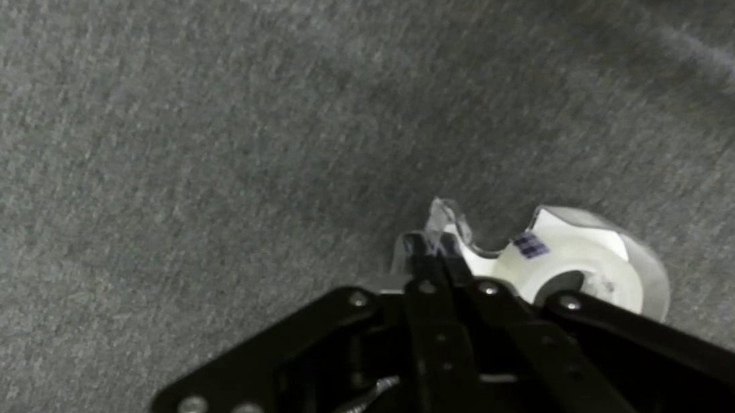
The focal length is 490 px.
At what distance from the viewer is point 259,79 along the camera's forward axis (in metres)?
0.156

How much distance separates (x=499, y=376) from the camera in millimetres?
103

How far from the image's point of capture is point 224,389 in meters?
0.087

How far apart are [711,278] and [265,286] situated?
6.36 inches

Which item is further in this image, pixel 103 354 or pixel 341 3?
pixel 103 354

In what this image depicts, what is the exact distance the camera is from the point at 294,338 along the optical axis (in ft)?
0.338

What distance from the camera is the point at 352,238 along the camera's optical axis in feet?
0.568

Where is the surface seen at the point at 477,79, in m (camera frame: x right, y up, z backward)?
(0.035, 0.040, -0.160)

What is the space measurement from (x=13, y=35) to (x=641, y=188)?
21.0 centimetres

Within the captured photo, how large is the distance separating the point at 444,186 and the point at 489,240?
0.026 meters

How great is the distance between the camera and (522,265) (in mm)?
167

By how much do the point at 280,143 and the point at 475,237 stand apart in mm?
75

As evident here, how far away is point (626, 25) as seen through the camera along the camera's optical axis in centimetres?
15.8

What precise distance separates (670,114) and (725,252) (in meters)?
0.057

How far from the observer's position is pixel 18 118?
0.511ft

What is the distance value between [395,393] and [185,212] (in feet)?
0.350

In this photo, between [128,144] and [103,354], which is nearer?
[128,144]

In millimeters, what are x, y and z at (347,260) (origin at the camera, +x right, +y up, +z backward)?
(-7, -19, -175)

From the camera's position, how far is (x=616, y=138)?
16.8 cm

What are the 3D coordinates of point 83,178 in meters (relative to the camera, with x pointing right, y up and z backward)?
(-0.096, 0.009, -0.162)
